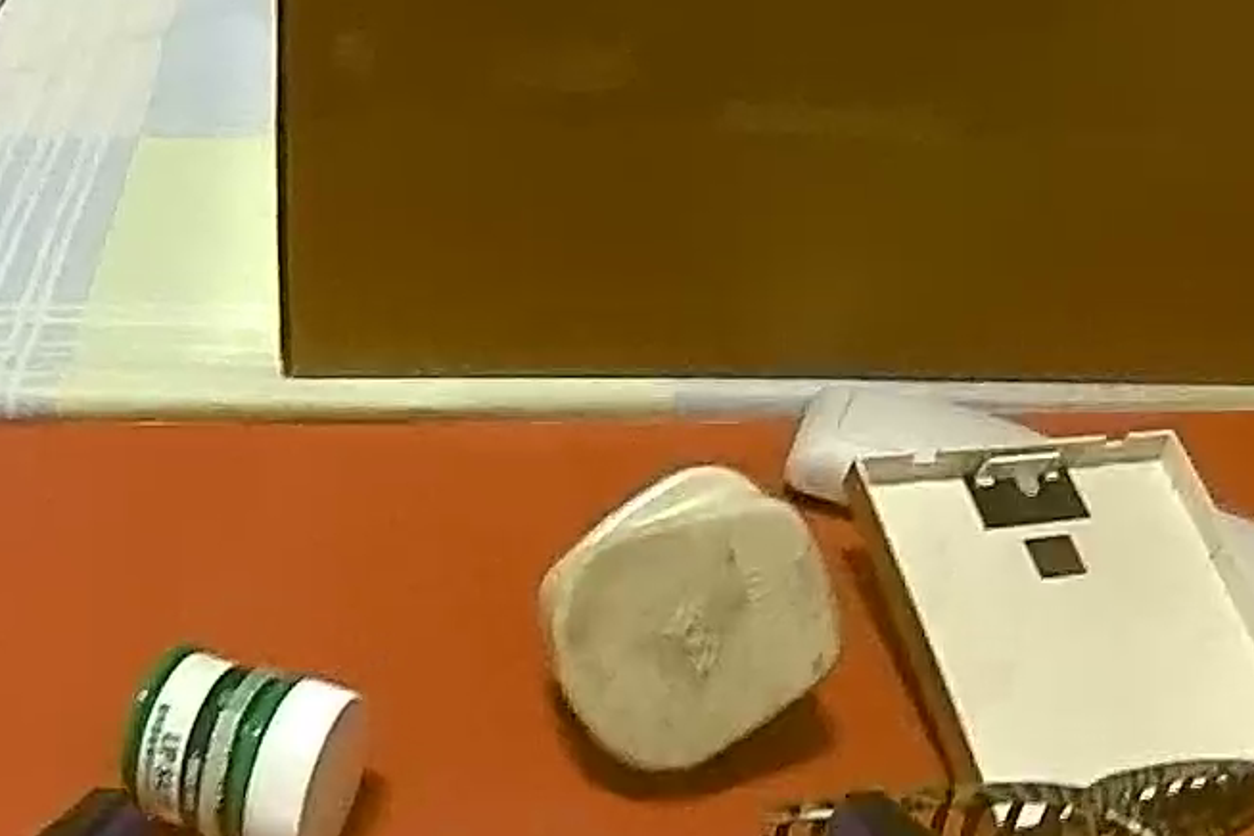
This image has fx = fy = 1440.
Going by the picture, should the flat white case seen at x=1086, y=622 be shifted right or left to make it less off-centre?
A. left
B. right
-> A
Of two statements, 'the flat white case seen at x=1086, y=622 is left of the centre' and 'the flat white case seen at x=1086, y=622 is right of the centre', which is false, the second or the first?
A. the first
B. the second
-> A
